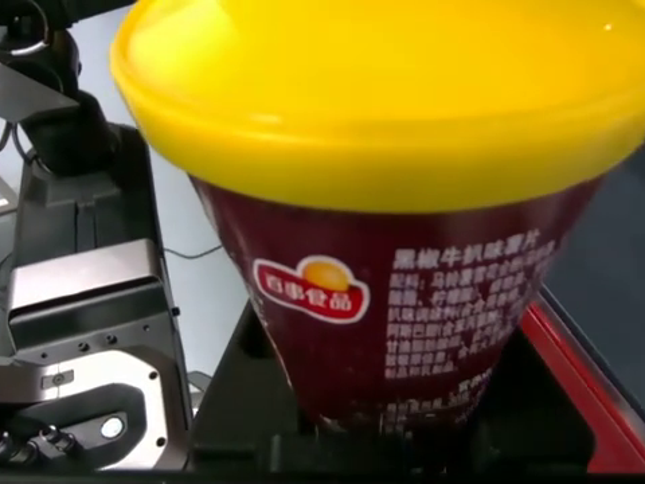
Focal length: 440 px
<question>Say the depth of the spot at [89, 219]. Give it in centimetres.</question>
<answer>45.9cm</answer>
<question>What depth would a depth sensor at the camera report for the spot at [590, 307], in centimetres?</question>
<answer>24.5cm</answer>
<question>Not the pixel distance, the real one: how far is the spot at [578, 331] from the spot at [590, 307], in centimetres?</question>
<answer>1.9cm</answer>
